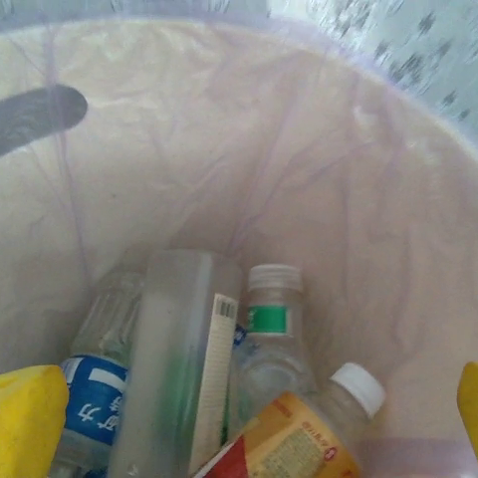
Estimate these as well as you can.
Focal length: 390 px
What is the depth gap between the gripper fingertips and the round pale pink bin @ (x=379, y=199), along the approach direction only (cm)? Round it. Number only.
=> 12
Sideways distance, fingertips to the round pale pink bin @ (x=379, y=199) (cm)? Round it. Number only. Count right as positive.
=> +6
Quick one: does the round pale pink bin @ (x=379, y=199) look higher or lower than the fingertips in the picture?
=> higher
